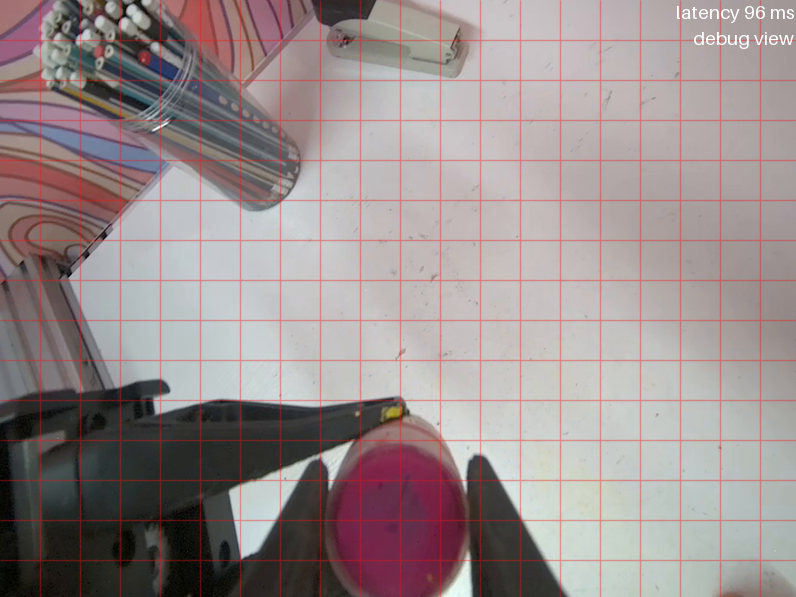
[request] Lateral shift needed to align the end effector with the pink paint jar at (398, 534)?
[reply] left by 0.1cm
